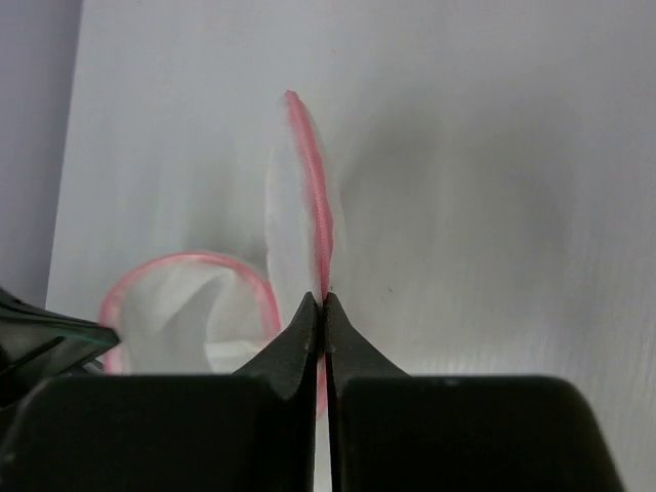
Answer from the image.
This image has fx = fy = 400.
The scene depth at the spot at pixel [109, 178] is 0.513 m.
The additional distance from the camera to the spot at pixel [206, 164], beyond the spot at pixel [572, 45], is 0.183 m.
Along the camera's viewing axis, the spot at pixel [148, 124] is 0.458 m out.
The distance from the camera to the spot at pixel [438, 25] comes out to 0.247 m.
